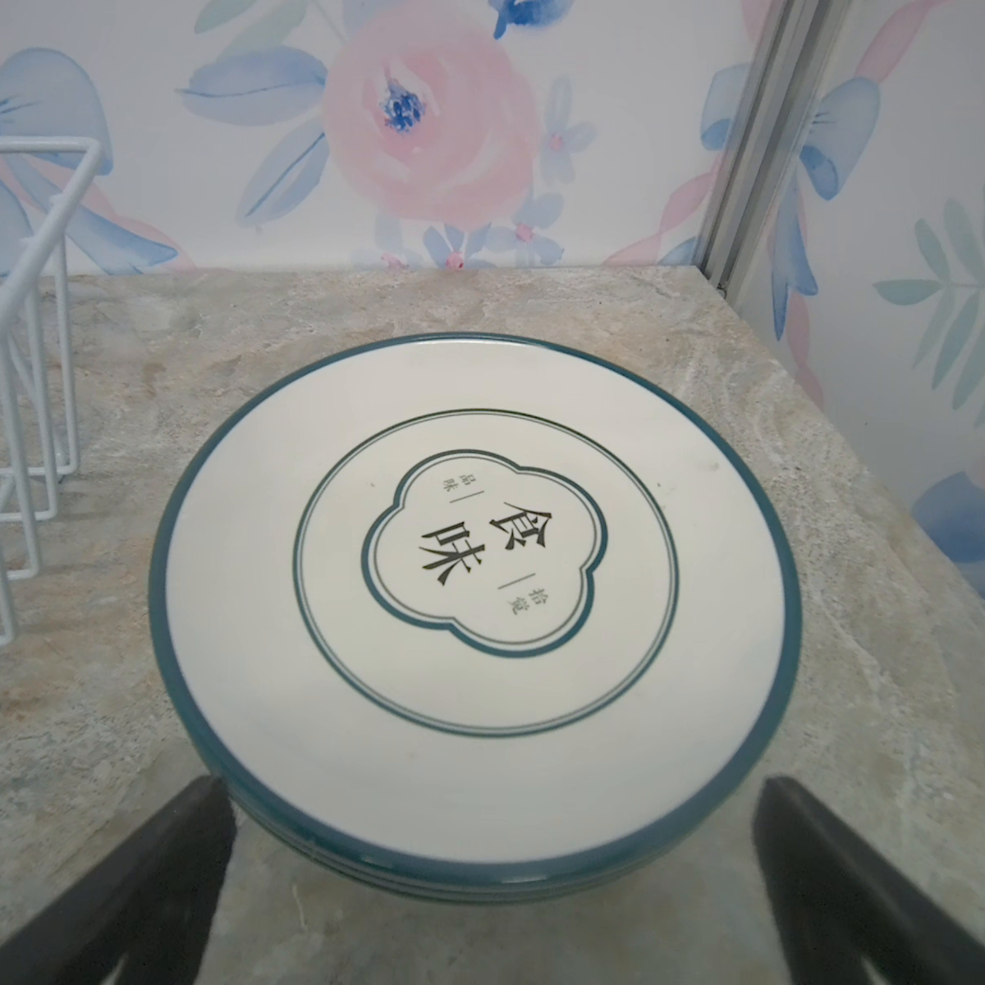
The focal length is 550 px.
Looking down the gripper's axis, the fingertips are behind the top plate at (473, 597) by 86 mm.
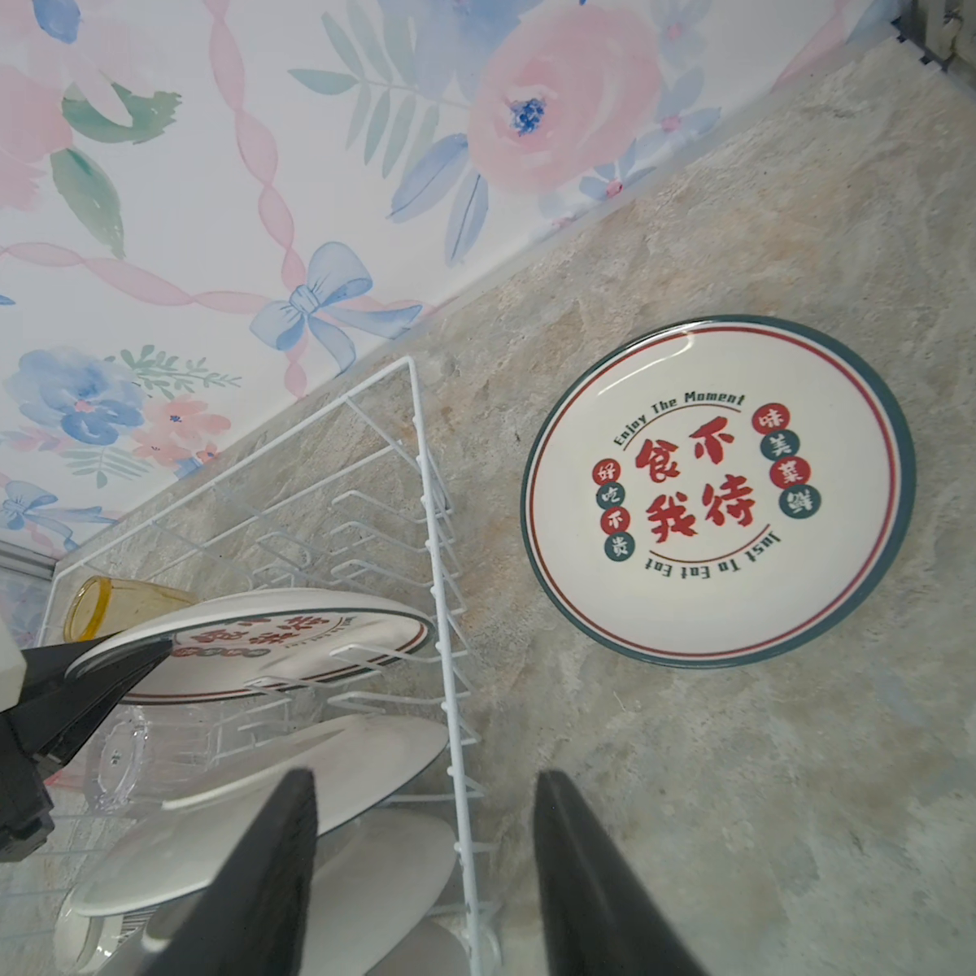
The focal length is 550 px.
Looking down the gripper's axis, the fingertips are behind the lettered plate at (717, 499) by 211 mm.
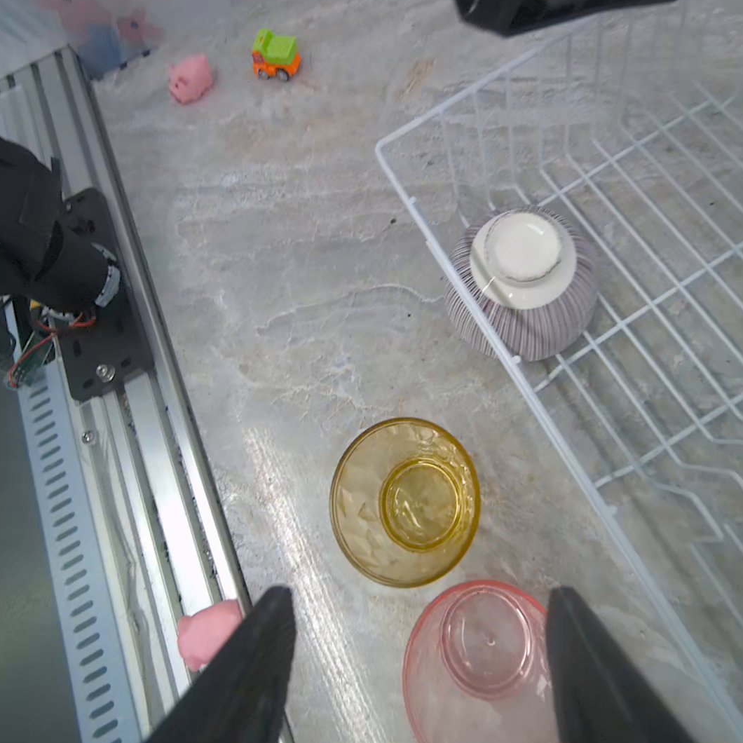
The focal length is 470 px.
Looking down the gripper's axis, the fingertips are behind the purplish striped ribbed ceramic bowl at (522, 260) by 227 mm.
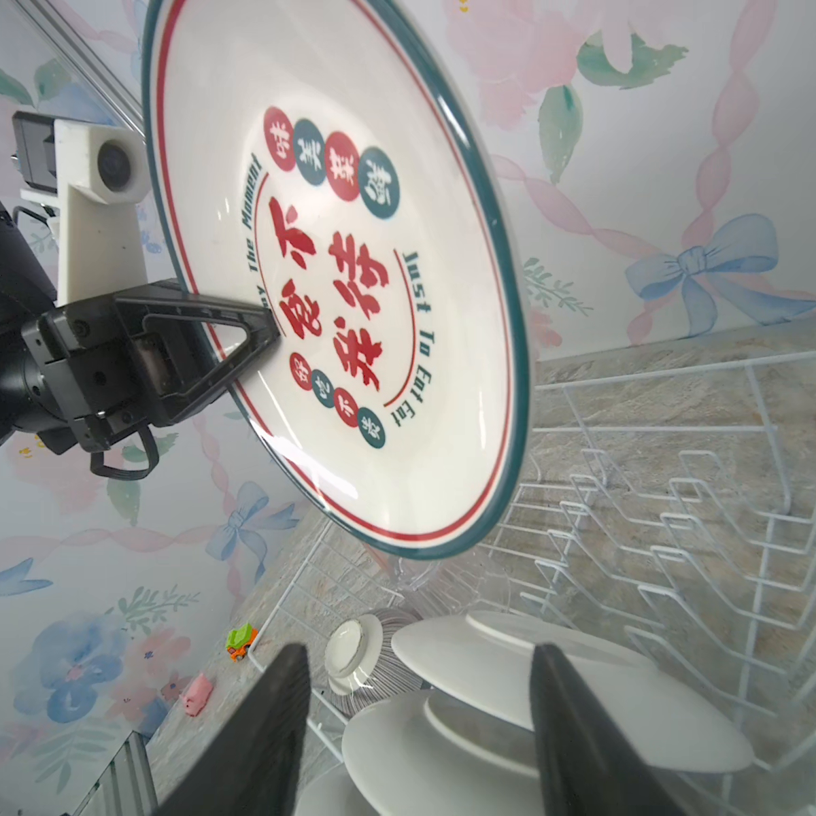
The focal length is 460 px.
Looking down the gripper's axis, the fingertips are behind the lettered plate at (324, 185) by 111 mm.
